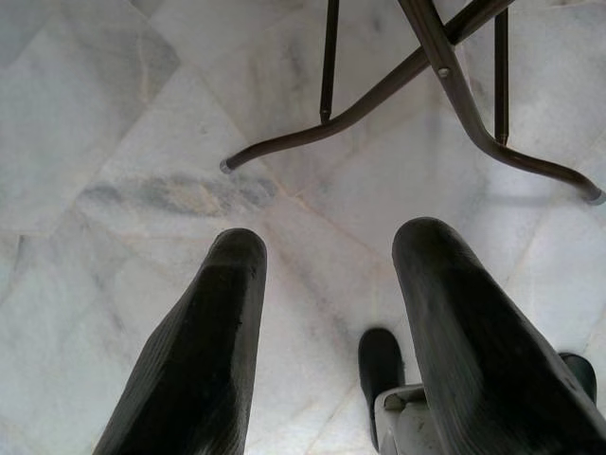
1. Depth estimate for the spot at pixel <294, 266>, please.
approximately 66.9 cm
2. Between the spot at pixel <221, 174> and the spot at pixel <90, 290>, how far is it?
approximately 31.9 cm
3. From this vantage point, how far off is the spot at pixel <586, 187>?
approximately 60.7 cm
